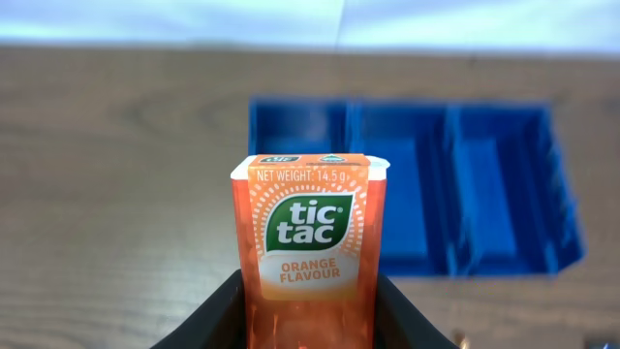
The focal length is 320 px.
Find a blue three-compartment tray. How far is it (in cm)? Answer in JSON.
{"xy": [504, 194], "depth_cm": 36.0}
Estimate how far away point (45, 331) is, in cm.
30.1
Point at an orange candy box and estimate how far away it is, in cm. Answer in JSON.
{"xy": [310, 246], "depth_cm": 7.2}
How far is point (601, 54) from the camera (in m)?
0.434
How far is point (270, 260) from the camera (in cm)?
7.3
